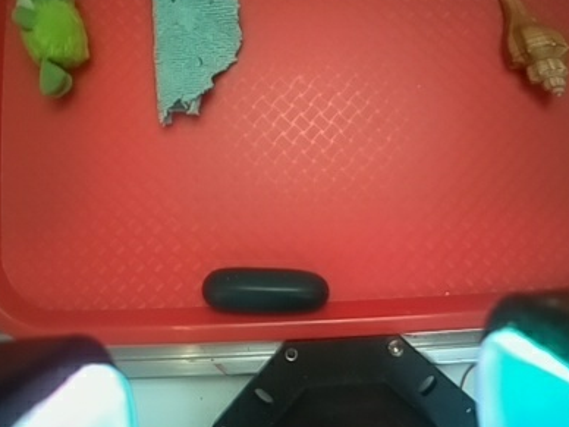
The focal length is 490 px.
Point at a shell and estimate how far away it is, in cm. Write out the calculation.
Position in the image: (536, 40)
Edge pixels: (508, 59), (541, 24)
Span in the image = sqrt((541 - 508)^2 + (59 - 24)^2) = 48 px
True span ≈ 2.7 cm
Distance from the camera = focal length * true span / span in the image = 490 * 2.7 / 48 = 27.6 cm
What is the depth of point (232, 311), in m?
0.28
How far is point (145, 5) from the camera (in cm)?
30.7
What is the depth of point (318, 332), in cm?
27.5
